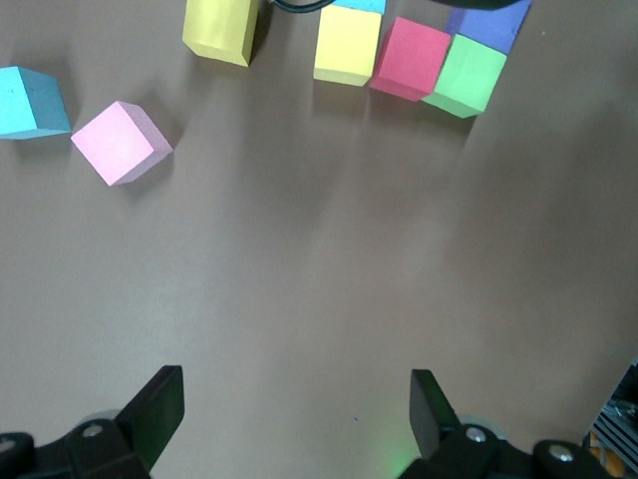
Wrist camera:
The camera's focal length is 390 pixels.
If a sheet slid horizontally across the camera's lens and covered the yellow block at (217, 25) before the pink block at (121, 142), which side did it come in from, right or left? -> right
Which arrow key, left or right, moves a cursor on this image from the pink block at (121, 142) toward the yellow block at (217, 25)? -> right
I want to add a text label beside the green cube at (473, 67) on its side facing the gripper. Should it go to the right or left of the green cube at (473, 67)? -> left
